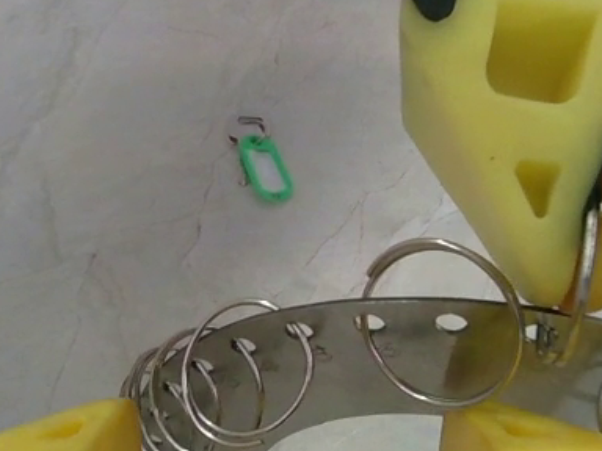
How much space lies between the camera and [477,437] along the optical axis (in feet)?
0.26

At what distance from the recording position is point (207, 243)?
1.015ft

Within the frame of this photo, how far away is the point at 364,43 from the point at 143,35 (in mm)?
152

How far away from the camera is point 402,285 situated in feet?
0.96

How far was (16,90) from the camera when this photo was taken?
386mm

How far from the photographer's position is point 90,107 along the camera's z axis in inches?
14.74

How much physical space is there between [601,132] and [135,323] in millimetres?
249

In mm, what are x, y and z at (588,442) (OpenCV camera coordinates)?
(35, 27, 77)

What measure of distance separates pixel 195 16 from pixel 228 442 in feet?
1.23

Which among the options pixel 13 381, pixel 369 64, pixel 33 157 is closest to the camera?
pixel 13 381

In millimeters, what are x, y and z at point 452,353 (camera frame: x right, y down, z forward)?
(22, 19, 92)

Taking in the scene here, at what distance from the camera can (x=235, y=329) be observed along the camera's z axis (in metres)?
0.10

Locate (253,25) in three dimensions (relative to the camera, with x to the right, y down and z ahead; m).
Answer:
(-0.033, -0.138, 0.419)

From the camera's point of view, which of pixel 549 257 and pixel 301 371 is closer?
pixel 549 257

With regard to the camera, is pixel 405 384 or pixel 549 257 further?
pixel 405 384

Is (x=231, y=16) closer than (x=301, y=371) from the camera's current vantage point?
No

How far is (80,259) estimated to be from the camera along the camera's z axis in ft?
1.00

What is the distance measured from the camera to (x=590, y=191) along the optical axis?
0.225 feet

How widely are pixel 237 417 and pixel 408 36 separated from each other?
0.238ft

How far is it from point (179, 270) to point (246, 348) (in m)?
0.20

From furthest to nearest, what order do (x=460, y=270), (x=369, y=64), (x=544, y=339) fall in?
(x=369, y=64) > (x=460, y=270) > (x=544, y=339)

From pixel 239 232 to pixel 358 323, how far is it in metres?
0.22

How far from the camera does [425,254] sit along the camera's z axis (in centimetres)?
30.1
